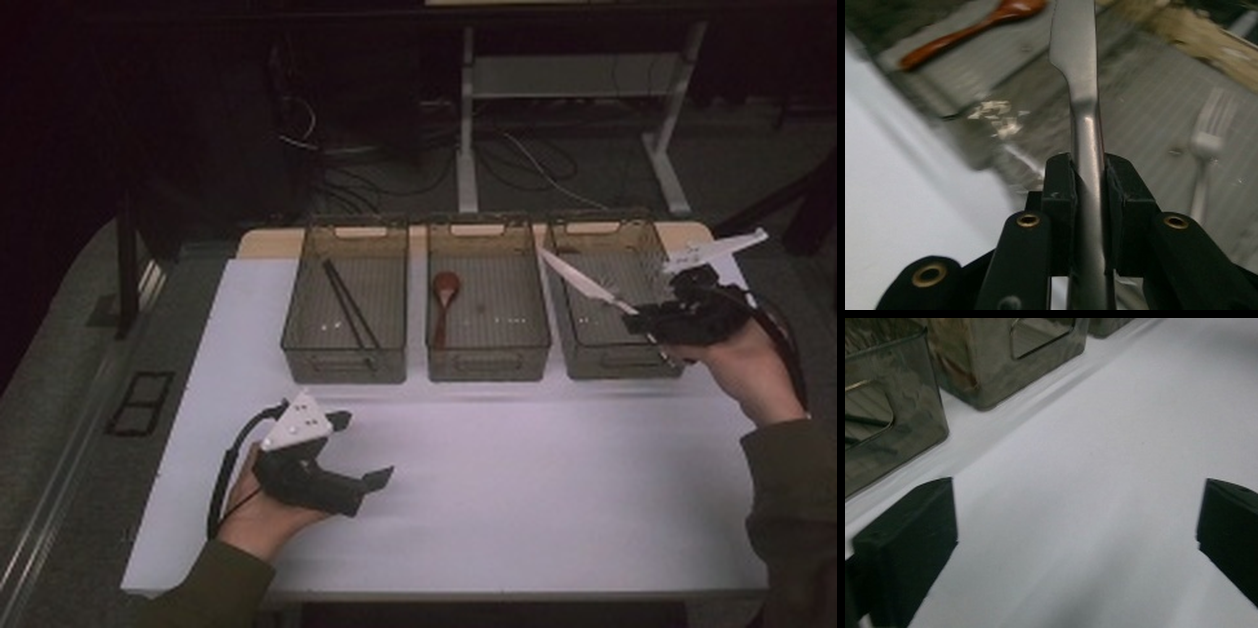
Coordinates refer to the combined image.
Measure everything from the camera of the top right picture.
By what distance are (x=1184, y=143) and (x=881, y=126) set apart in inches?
10.62

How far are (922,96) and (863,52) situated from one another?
0.308 feet

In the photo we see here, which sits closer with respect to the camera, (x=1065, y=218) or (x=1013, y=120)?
(x=1065, y=218)

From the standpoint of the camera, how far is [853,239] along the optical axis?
208 mm

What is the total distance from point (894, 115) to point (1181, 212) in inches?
10.26

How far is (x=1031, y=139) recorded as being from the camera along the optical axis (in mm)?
244

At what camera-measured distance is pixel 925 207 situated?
0.218 meters

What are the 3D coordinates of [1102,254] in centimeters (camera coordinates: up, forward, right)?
(-2.9, 8.1, 1.5)

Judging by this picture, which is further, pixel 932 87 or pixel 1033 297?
pixel 932 87

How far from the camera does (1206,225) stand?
0.207 m

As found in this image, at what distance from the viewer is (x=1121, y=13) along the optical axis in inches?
12.66

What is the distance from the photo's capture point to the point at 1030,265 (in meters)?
0.055

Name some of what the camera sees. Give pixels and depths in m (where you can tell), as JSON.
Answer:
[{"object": "fork", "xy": [1201, 150], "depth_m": 0.238}, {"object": "knife", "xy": [1080, 77]}]

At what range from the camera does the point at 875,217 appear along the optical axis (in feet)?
0.705

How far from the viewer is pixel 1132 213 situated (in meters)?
0.072

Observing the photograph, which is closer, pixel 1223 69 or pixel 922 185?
pixel 922 185

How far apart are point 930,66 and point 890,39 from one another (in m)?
0.063

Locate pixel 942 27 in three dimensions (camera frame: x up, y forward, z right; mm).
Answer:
(139, 308, -119)
